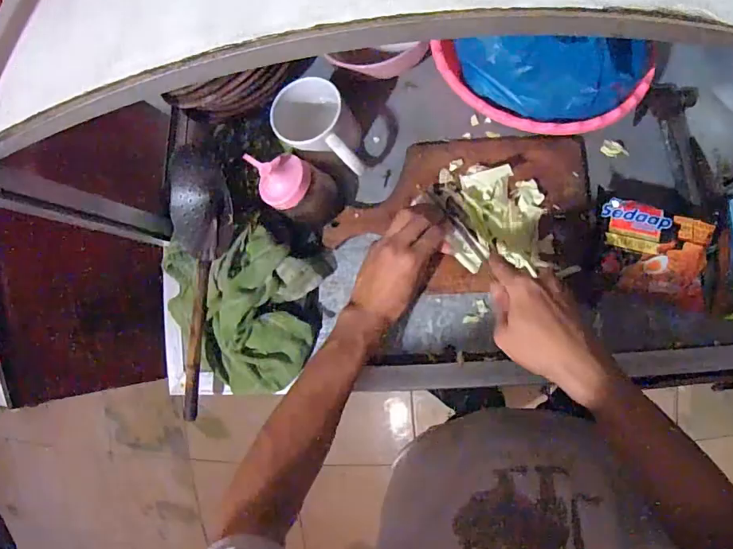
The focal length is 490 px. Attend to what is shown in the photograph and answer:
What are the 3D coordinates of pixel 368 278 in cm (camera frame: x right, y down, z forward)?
(0.2, 0.4, 48.6)

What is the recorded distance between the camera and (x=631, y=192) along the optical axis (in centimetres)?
49.4

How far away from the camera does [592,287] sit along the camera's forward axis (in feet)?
1.619

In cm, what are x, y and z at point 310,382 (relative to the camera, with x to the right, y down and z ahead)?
(-5.4, 10.0, 45.5)

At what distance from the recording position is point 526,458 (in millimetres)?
430

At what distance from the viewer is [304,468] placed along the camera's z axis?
42.4cm

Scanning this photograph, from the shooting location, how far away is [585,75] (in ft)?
1.436

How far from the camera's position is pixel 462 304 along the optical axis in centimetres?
53.1

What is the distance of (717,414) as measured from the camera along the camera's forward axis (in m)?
1.194

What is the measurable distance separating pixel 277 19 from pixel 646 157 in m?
0.450

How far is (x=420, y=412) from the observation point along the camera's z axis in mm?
1305

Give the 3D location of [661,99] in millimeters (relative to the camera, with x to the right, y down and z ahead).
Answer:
(354, -231, 505)

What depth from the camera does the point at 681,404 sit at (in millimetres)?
1215
